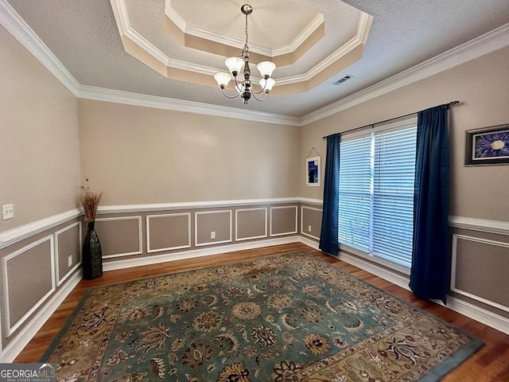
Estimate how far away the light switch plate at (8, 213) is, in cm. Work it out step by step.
Endpoints: (8, 204), (8, 219)
Physical span ≈ 12.4 cm
Span in the image = 219 - 204 = 15 px
Focal length ≈ 210 px
Depth = focal length × physical span / span in the image = 210 × 12.4 / 15 = 173.6 cm
